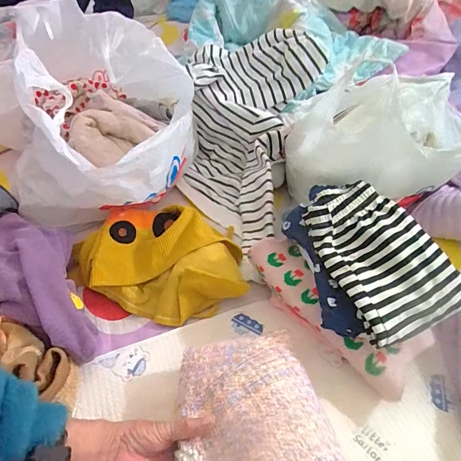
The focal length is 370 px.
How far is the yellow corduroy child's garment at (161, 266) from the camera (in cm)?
61.4
